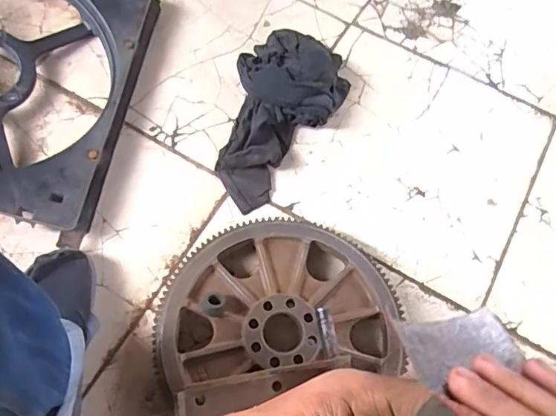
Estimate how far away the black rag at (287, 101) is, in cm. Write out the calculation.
Edge pixels: (339, 54), (231, 198)
Physical size ≈ 29.2 cm
Apparent size = sqrt((339 - 231)^2 + (198 - 54)^2) = 180 px
Focal length ≈ 510 px
Depth = focal length * physical size / apparent size = 510 * 29.2 / 180 = 82.7 cm
